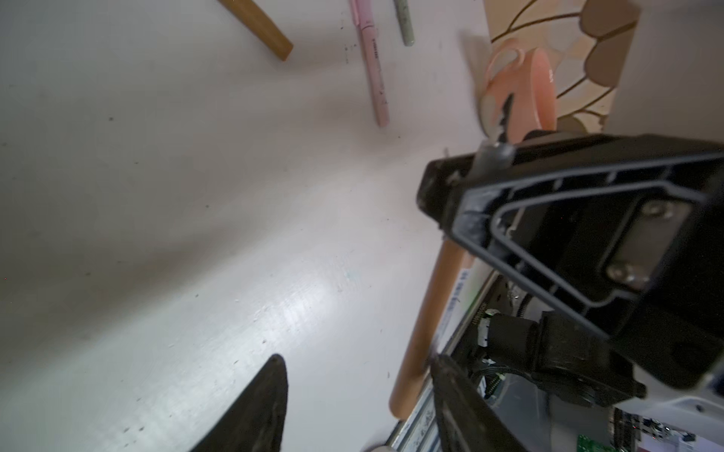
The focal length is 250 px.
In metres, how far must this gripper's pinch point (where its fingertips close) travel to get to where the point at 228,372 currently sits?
0.109

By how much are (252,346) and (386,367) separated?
0.448ft

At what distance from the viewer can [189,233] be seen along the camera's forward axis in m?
0.145

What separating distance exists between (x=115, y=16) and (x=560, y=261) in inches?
9.10

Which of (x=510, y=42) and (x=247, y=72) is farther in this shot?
(x=510, y=42)

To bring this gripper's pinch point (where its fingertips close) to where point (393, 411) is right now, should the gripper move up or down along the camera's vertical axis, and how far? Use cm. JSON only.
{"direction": "down", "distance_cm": 2.1}

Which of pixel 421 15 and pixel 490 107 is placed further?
pixel 490 107

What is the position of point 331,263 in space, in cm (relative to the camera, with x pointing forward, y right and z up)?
(20.7, -2.5, -2.9)

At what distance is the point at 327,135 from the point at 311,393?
0.191m

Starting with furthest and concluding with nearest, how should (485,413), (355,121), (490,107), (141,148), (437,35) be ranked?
(490,107)
(437,35)
(355,121)
(141,148)
(485,413)

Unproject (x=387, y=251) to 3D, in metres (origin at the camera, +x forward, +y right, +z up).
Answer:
(0.250, 0.026, -0.024)

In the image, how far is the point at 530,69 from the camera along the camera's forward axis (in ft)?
1.034

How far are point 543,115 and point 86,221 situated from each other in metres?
0.511

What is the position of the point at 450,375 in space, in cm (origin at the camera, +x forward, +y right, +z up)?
(8.0, 2.8, -4.4)

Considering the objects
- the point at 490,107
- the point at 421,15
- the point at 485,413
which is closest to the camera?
the point at 485,413

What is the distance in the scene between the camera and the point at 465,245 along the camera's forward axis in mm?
73

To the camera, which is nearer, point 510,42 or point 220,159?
point 220,159

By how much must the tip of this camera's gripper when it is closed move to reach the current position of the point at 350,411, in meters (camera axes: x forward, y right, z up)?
(0.122, -0.008, -0.099)

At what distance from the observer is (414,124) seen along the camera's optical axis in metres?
0.283

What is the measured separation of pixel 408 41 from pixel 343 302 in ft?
0.858

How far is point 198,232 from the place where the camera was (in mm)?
148

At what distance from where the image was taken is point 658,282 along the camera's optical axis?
81 millimetres

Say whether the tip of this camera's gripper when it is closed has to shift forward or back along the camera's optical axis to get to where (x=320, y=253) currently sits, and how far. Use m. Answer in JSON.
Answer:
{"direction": "forward", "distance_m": 0.107}

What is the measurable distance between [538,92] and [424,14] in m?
0.214

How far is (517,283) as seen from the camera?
0.083m

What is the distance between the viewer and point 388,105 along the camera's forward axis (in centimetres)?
25.5

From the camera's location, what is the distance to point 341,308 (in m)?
0.213
